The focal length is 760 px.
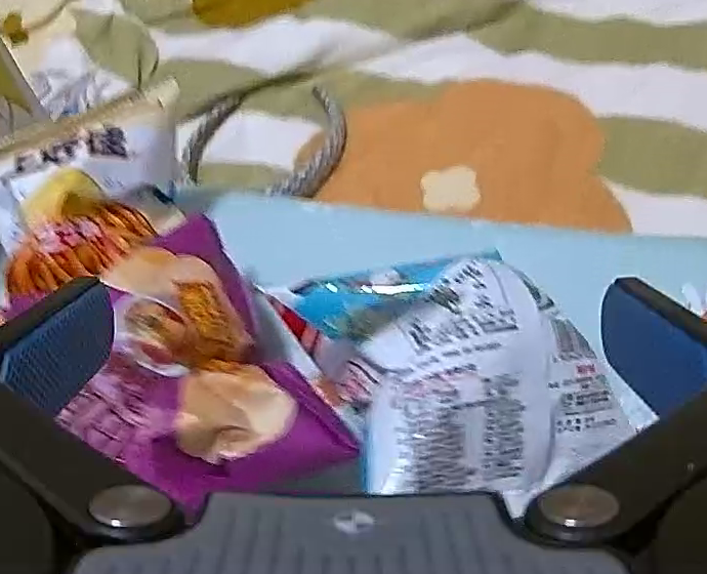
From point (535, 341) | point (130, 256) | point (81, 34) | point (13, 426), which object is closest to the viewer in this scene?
point (13, 426)

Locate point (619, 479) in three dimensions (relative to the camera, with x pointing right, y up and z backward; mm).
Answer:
(24, -19, -68)

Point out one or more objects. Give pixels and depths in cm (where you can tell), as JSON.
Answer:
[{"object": "light blue sheet", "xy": [597, 263]}, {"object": "blue-and-white packet", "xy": [474, 366], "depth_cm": 23.5}, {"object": "purple chip bag", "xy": [177, 376], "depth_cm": 25.4}, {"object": "white-and-orange snack bag", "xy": [80, 181], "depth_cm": 31.7}]

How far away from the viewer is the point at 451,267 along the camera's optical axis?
25.6cm

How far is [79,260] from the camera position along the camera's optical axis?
0.303 meters

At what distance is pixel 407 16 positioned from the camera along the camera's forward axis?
0.695 m

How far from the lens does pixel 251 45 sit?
0.730 meters

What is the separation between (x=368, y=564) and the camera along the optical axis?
5.8 centimetres

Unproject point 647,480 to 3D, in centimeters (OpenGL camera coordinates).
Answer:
(2.7, -1.9, -6.7)

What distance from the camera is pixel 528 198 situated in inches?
22.65

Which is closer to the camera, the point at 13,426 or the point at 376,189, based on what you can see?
the point at 13,426

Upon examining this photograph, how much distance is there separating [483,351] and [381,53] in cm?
51.5

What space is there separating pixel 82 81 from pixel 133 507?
0.756 meters

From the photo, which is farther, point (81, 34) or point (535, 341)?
point (81, 34)

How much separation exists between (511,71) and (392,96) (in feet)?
0.360

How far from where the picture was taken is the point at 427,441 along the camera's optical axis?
22.7 centimetres

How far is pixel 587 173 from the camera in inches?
22.69

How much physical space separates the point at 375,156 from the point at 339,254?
11.35 inches
